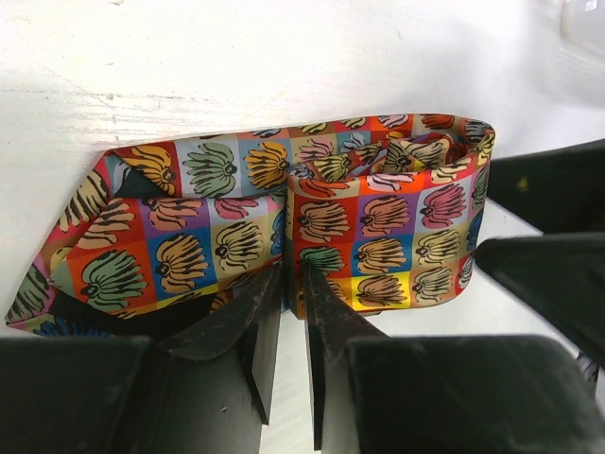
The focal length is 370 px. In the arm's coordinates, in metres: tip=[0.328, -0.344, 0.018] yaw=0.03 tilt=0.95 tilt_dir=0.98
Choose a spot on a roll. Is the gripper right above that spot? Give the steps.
Roll: pixel (379, 227)
Spot straight below the gripper: (290, 272)
Error right in the picture: about 0.019 m
Error up in the picture: about 0.020 m
Picture right, in the arm's axes = (cos(yaw), sin(yaw)) = (cos(0.03), sin(0.03)) = (1.000, 0.030)
Picture up, in the arm's axes = (-sin(yaw), cos(yaw)) = (-0.030, 1.000)
Move = error right * picture right + error up * picture up = 0.019 * (1.000, 0.030) + 0.020 * (-0.030, 1.000) = (0.018, 0.021) m
New position = tip + move = (0.328, -0.344) + (0.018, 0.021) = (0.346, -0.323) m
Length of the move = sqrt(0.018^2 + 0.021^2) = 0.028 m
Lined up (within 0.02 m)? 0.028 >= 0.02, so no
